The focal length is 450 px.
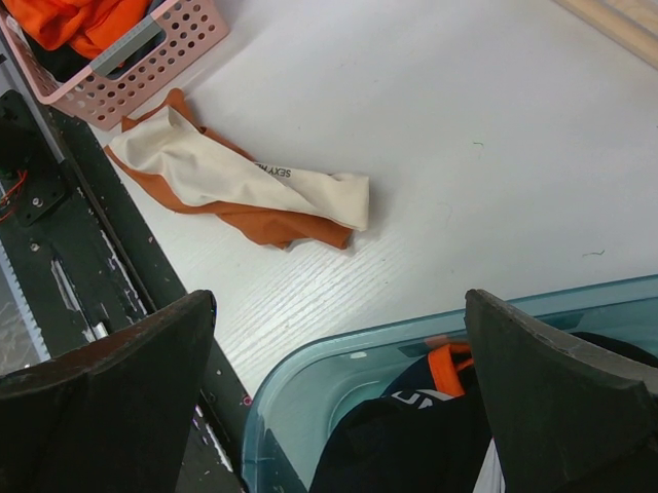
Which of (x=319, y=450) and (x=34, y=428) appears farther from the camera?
(x=319, y=450)

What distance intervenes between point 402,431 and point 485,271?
167 millimetres

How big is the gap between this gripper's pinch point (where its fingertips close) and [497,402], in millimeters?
58

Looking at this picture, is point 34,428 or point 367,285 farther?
point 367,285

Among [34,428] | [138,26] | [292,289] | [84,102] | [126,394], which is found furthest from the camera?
[84,102]

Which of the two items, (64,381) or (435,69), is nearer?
(64,381)

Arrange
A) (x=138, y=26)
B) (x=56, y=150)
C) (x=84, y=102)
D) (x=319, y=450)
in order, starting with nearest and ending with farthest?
(x=319, y=450)
(x=138, y=26)
(x=84, y=102)
(x=56, y=150)

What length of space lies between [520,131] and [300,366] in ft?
0.923

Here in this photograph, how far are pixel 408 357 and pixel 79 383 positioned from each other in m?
0.295

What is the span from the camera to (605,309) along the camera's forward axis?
0.890 ft

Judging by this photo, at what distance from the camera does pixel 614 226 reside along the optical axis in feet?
1.160

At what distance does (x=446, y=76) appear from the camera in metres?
0.429

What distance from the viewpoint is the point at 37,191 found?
0.525 m

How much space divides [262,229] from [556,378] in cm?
35.6

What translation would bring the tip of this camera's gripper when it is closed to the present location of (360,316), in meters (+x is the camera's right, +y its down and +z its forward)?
(0.025, 0.045, 0.245)

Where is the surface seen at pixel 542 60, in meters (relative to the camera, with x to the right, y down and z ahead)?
(0.199, -0.174, 0.406)

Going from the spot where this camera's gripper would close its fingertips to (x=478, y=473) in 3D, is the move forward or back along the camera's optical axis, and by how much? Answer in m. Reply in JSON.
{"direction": "forward", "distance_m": 0.106}

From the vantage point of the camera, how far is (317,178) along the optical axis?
407 mm

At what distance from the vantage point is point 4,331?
0.496m

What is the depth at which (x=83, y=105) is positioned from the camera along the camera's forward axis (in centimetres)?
48.3

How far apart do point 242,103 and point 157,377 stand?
1.416 ft

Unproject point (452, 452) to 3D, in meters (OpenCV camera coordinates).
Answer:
(0.075, 0.124, 0.262)

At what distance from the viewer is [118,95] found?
49.9cm

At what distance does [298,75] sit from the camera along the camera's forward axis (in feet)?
1.569

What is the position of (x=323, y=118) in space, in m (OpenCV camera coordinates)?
(-0.005, -0.131, 0.456)

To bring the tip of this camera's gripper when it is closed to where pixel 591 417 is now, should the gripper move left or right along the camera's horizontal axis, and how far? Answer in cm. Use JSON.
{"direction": "right", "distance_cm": 4.1}

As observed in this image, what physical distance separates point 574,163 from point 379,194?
17.0 centimetres
